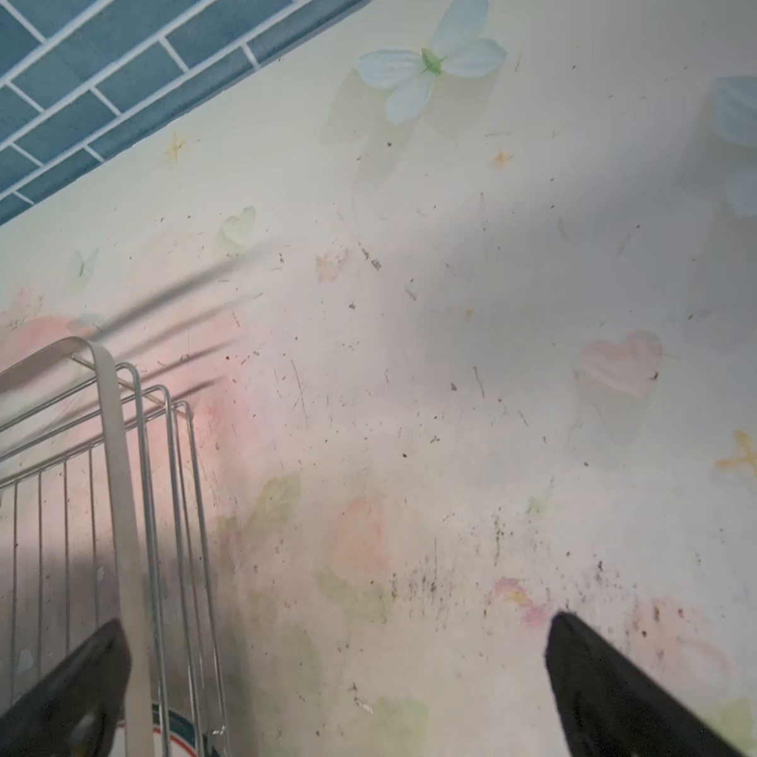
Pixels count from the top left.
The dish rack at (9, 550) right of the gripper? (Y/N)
N
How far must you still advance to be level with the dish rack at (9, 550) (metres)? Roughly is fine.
0.23
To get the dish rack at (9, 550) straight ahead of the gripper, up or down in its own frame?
down
